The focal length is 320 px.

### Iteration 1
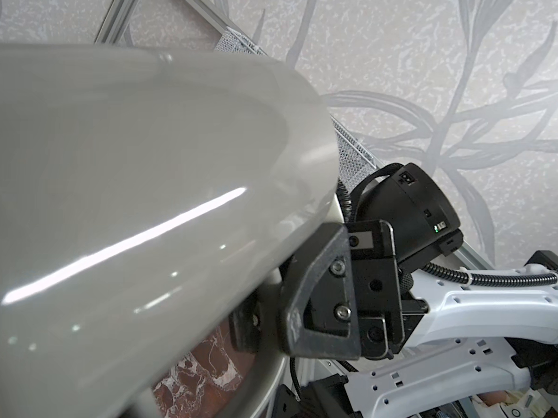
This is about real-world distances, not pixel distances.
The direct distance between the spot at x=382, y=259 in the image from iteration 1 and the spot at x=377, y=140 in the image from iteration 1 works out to 531 mm.

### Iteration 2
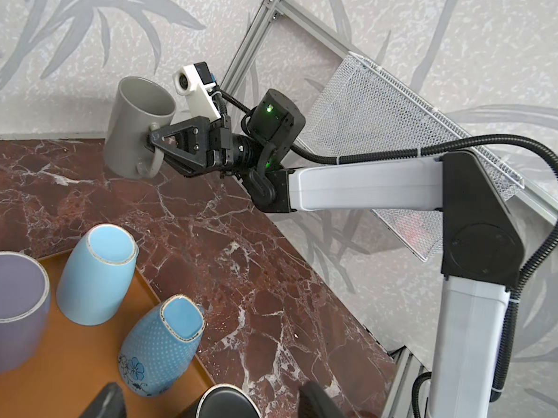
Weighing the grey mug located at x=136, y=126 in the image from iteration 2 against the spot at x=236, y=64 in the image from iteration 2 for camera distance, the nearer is the grey mug located at x=136, y=126 in the image from iteration 2.
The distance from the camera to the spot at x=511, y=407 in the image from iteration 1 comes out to 1212 mm.

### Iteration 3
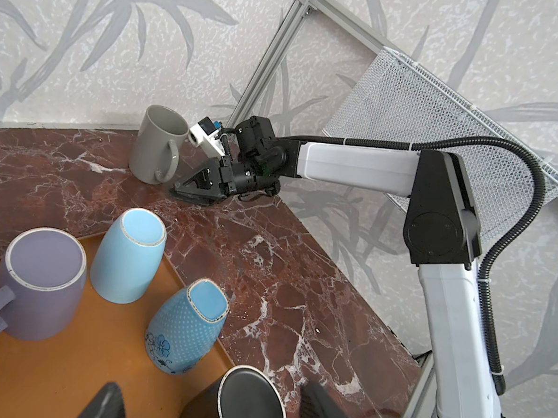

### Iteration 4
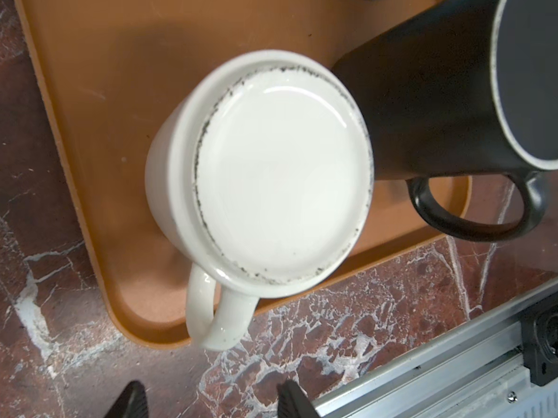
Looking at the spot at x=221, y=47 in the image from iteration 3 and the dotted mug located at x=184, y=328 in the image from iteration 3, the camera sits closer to the dotted mug located at x=184, y=328 in the image from iteration 3.

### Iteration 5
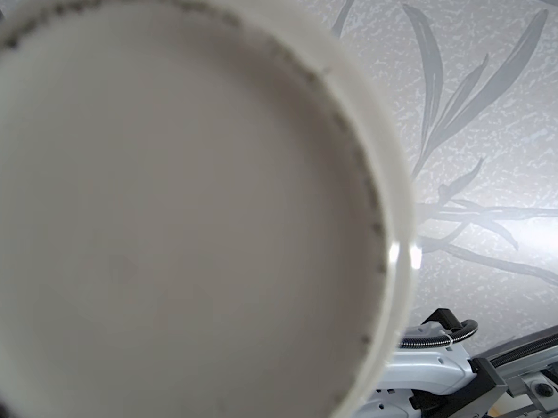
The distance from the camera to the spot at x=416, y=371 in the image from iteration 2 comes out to 749 mm.
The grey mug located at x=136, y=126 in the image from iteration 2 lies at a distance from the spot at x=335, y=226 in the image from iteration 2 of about 548 mm.
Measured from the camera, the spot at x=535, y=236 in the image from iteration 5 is 755 mm away.
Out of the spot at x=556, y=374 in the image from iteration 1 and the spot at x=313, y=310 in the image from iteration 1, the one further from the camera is the spot at x=556, y=374 in the image from iteration 1.
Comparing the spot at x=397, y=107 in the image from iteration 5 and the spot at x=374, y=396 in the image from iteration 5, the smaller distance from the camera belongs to the spot at x=374, y=396 in the image from iteration 5.
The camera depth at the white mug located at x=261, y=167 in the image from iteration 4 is 109 mm.
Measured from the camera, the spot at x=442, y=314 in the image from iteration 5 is 438 mm away.
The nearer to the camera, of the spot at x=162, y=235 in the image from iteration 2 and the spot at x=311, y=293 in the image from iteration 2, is the spot at x=162, y=235 in the image from iteration 2.
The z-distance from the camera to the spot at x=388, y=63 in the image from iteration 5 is 717 mm.
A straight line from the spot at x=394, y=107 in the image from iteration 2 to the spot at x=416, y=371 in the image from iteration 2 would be 519 mm long.
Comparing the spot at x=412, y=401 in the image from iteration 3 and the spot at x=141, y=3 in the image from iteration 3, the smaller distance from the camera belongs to the spot at x=141, y=3 in the image from iteration 3.
